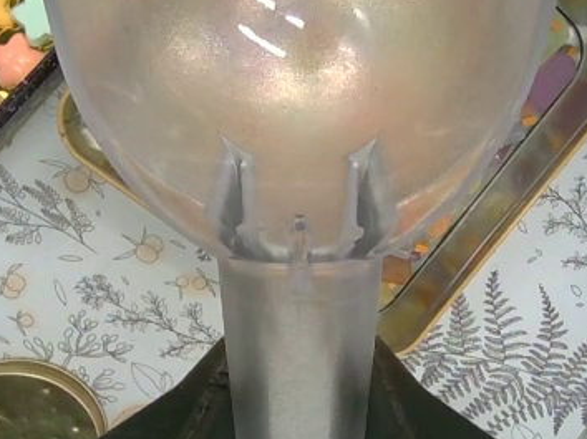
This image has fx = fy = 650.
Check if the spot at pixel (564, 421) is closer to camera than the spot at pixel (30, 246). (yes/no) no
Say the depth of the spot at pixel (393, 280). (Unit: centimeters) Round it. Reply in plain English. The spot at pixel (393, 280) sits about 33 cm away.
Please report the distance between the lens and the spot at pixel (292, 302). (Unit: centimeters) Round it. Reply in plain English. Close to 9 cm.
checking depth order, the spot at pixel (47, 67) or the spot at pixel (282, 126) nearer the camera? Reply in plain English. I'd say the spot at pixel (282, 126).
